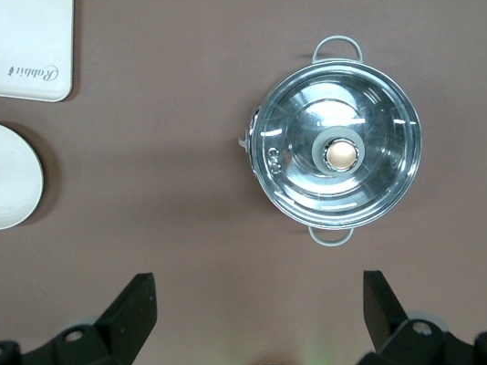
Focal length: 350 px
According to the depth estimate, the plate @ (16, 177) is 639 mm from the camera.
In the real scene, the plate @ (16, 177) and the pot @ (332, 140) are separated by 583 mm, point to point.
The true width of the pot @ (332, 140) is 241 mm.
